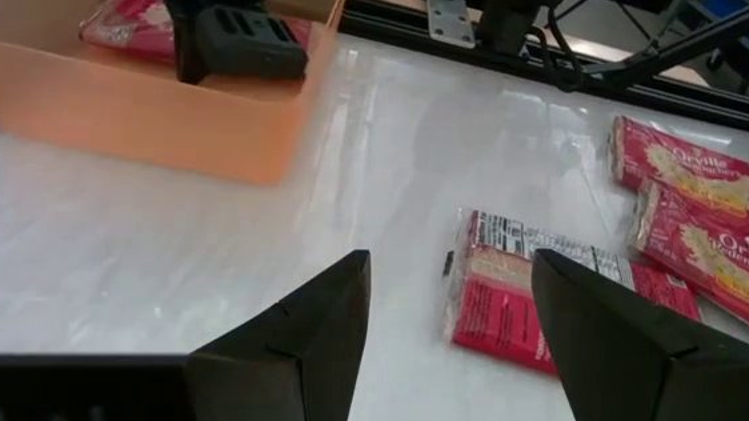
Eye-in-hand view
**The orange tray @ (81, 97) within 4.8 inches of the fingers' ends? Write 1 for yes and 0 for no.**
0

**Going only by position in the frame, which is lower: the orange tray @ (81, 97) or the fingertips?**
The fingertips

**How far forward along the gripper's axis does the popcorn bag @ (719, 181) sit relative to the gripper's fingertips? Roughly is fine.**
Roughly 11 inches

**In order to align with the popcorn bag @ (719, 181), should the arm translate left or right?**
Right

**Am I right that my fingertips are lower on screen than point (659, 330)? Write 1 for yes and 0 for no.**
0

